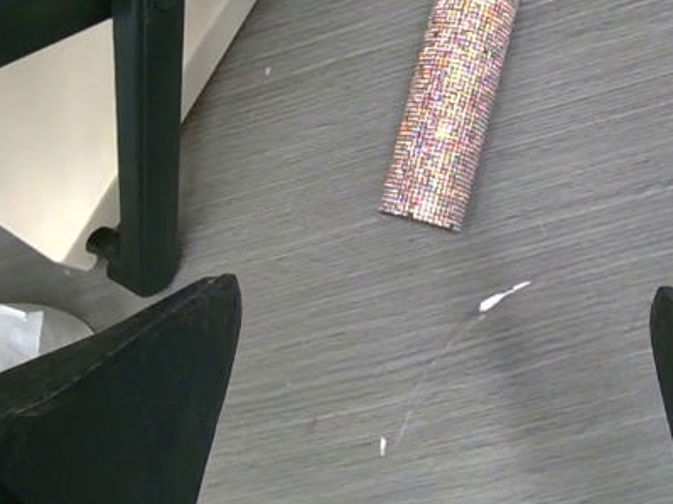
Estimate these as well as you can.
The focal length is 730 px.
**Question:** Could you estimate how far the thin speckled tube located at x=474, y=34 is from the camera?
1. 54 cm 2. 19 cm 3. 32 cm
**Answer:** 3

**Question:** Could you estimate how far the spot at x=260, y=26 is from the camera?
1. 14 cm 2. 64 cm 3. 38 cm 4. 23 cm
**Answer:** 3

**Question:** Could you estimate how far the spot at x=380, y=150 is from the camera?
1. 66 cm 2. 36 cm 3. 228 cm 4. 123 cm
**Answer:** 2

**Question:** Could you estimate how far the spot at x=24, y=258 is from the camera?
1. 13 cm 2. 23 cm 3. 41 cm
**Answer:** 3

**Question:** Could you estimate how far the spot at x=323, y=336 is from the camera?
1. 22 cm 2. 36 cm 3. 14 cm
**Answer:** 2

